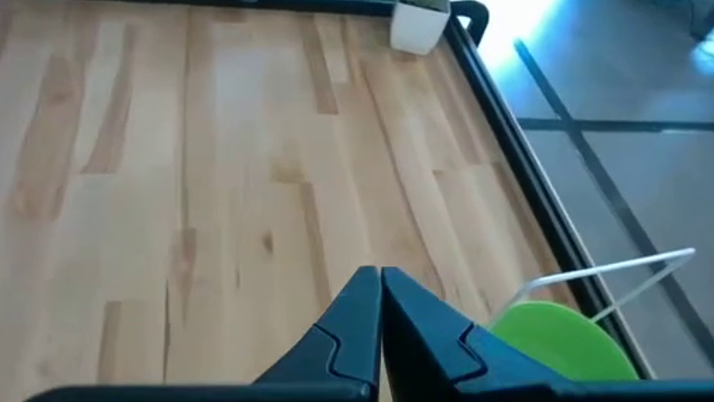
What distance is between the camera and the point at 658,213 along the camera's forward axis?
70.95 inches

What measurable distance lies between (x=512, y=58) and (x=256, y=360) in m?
2.260

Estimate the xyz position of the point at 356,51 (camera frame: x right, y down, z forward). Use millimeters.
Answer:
(-1, -193, 601)

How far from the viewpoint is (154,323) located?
13.32 inches

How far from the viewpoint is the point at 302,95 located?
528 mm

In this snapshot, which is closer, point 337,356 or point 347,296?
point 337,356

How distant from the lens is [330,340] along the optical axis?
6.9 cm

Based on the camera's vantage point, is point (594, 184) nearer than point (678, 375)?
No

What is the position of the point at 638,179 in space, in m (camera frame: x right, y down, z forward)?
(1.153, -0.086, 1.900)

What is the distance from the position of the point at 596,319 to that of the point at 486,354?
38.5 cm

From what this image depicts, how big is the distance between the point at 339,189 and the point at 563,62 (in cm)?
226.3

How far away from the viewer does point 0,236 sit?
0.354 metres

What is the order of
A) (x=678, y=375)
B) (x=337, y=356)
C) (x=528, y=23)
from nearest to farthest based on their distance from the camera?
(x=337, y=356), (x=678, y=375), (x=528, y=23)

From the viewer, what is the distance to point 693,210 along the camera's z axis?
1.853 meters

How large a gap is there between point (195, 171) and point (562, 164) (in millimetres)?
1735

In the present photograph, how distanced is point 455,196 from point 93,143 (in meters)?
0.357

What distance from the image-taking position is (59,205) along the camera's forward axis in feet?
1.251

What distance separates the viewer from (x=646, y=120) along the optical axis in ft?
7.123

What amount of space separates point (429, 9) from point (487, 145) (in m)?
0.186

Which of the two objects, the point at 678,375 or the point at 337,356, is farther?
the point at 678,375

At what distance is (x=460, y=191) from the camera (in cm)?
48.4

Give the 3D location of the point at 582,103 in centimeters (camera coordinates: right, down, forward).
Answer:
(103.8, -44.8, 215.0)

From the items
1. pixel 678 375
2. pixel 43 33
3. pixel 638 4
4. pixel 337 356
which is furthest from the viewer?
pixel 638 4
